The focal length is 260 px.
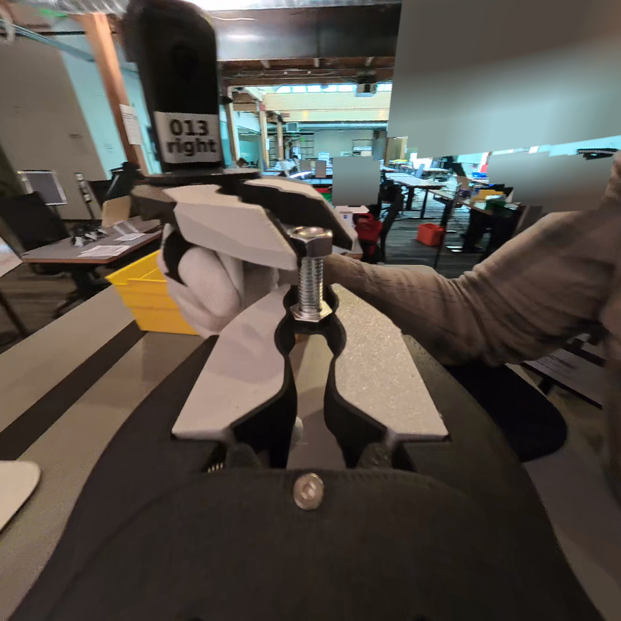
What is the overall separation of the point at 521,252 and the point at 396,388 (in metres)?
0.287

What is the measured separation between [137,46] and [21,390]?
41.4cm

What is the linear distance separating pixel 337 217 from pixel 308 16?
4497mm

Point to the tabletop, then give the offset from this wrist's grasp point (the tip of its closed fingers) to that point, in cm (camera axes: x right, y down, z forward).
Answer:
(67, 353), offset (-36.6, 7.5, 25.0)

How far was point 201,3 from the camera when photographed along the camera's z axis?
265.2 cm

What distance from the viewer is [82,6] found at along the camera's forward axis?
2.730 meters

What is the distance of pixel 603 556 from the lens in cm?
19.1

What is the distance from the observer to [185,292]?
0.500 ft

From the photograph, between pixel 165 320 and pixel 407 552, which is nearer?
pixel 407 552

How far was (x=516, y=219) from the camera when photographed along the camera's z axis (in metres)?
2.062

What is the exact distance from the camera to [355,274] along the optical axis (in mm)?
271

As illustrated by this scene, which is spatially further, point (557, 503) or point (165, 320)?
point (165, 320)

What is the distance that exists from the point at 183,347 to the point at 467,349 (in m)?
0.392

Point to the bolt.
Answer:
(310, 268)

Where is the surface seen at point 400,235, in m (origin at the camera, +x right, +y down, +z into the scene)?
(1.673, -1.385, 4.821)

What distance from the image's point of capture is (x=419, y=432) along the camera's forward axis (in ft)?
0.206

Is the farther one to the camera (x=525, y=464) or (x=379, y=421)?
(x=525, y=464)

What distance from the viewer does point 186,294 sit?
0.153 metres

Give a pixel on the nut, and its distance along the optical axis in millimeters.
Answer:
(310, 313), 103 millimeters

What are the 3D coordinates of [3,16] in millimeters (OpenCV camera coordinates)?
(-3668, -3521, 3115)
